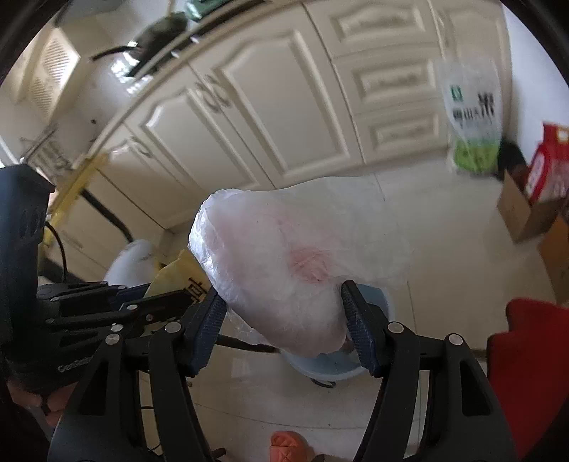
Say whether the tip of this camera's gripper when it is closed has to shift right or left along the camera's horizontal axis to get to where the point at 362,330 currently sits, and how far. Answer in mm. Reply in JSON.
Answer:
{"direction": "right", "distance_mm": 32}

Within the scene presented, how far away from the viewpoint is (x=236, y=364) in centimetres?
67.5

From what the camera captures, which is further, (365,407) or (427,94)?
(427,94)

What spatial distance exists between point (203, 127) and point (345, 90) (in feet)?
1.800

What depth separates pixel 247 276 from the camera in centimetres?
9.8

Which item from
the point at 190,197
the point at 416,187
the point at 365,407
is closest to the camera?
the point at 365,407

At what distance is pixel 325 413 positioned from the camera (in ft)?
1.514

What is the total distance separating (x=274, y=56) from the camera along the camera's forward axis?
21.18 inches

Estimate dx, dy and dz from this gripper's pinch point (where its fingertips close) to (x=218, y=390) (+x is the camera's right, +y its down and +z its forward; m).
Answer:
(-0.245, 0.574, 0.502)

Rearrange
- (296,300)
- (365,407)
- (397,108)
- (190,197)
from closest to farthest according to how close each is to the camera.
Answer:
(296,300)
(365,407)
(397,108)
(190,197)

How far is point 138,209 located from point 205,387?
41.47 inches

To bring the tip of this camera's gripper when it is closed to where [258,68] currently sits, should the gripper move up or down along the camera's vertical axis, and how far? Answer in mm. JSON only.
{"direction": "up", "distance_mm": 559}

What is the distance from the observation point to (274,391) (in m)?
0.567

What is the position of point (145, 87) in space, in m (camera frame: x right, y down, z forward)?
(-0.517, -0.529, 0.575)

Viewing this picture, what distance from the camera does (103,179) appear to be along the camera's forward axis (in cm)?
89.7

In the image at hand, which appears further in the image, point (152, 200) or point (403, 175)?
point (152, 200)

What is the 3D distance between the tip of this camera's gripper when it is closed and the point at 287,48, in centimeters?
71.2

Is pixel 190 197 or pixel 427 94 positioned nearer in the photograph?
pixel 427 94

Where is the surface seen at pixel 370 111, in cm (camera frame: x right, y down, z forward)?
(32.3, -43.5, 68.6)

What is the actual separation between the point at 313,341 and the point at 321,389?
59.5 cm

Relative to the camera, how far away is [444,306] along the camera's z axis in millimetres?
509

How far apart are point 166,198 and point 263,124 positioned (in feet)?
2.307

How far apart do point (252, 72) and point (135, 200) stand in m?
0.997

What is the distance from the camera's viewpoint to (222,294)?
9.9 cm

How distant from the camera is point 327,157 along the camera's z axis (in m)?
0.874

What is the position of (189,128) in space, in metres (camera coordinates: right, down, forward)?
(-0.374, -0.398, 0.752)

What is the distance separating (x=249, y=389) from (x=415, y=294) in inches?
25.11
